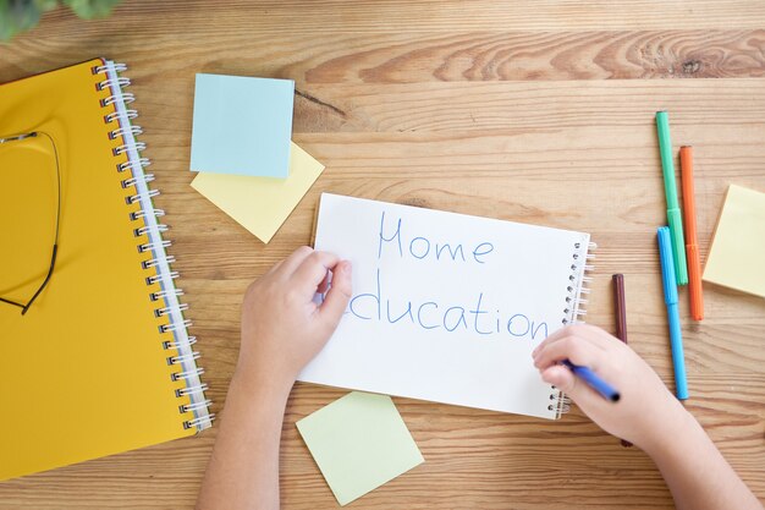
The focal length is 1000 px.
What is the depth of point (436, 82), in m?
0.79
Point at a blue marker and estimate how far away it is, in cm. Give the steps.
Position in the image: (672, 311)
Edge pixels: (662, 226), (683, 399)
Apparent span = sqrt((683 - 662)**2 + (399 - 226)**2) = 174 px
Physical span ~ 13.4 cm
Depth = focal length * physical span / apparent span = 1000 * 13.4 / 174 = 77.0 cm
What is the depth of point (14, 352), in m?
0.79
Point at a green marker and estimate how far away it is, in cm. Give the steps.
Position in the image: (672, 198)
Edge pixels: (660, 111), (682, 284)
Apparent span = sqrt((682 - 660)**2 + (284 - 111)**2) = 174 px
Physical span ~ 13.5 cm
Depth = focal length * physical span / apparent span = 1000 * 13.5 / 174 = 77.6 cm
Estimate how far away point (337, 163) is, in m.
0.79
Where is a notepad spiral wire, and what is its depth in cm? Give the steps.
Position in the image: (154, 247)
Edge pixels: (106, 60), (198, 431)
Apparent span = sqrt((198 - 106)**2 + (431 - 60)**2) = 382 px
Physical span ~ 30.1 cm
Depth = focal length * physical span / apparent span = 1000 * 30.1 / 382 = 78.8 cm
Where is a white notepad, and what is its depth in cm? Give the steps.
Position in the image: (446, 303)
Edge pixels: (317, 247), (573, 321)
Apparent span = sqrt((573 - 317)**2 + (321 - 247)**2) = 266 px
Physical span ~ 20.8 cm
Depth = focal length * physical span / apparent span = 1000 * 20.8 / 266 = 78.2 cm
